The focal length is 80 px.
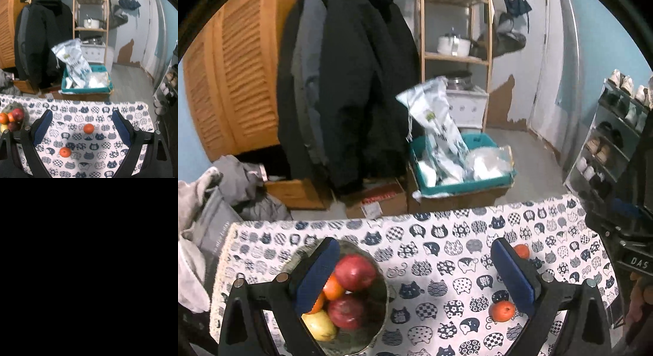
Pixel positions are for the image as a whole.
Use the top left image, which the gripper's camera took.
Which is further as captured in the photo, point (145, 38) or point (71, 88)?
point (145, 38)

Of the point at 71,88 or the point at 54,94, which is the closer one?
the point at 71,88

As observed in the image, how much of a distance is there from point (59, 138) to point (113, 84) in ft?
3.402

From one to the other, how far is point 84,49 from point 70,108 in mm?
513

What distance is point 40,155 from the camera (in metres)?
0.216

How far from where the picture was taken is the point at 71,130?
0.335 metres

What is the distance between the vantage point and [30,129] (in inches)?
2.43

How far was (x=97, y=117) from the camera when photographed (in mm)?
382

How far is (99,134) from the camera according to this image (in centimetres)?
33.0

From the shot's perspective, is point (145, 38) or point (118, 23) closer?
point (118, 23)

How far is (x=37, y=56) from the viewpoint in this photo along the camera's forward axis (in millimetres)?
477

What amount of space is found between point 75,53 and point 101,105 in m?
0.409

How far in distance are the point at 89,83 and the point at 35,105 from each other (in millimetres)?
374

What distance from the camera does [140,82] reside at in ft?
4.074

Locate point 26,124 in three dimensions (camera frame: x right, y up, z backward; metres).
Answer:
(-0.311, -0.179, -0.309)

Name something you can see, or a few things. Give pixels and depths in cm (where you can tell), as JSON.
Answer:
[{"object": "bowl", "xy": [22, 125]}, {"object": "table", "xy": [134, 109], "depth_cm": 40.0}]

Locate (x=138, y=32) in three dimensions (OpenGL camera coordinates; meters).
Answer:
(0.952, 1.031, -1.109)

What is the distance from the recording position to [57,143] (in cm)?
28.0
